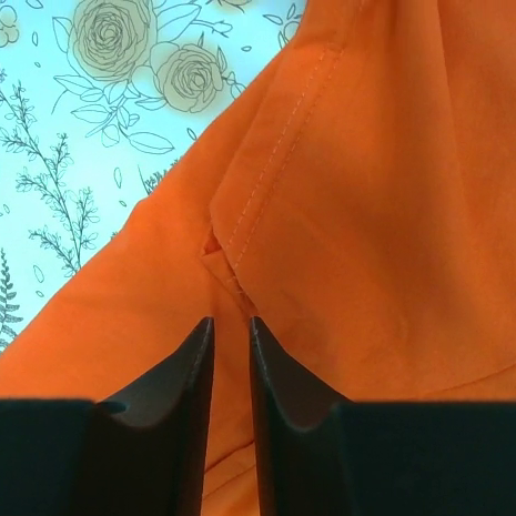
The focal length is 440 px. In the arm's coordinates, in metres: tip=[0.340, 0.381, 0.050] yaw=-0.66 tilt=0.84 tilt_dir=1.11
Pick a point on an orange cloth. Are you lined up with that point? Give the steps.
Orange cloth: pixel (385, 200)
Going straight down, the gripper lands at: (244, 316)
Error right in the image ≈ 0.052 m
Error up in the image ≈ 0.044 m
Image right, in the arm's axes = (cos(yaw), sin(yaw)) = (cos(-0.66), sin(-0.66)) = (0.790, -0.613)
Image up, in the arm's axes = (-sin(yaw), cos(yaw)) = (0.613, 0.790)
Move = error right × image right + error up × image up = 0.052 × (0.790, -0.613) + 0.044 × (0.613, 0.790) = (0.068, 0.003) m
New position = tip + move = (0.340, 0.381) + (0.068, 0.003) = (0.408, 0.384) m
Length of the move = √(0.068² + 0.003²) = 0.068 m
Lined up (within 0.02 m)? 0.068 ≥ 0.02, so no
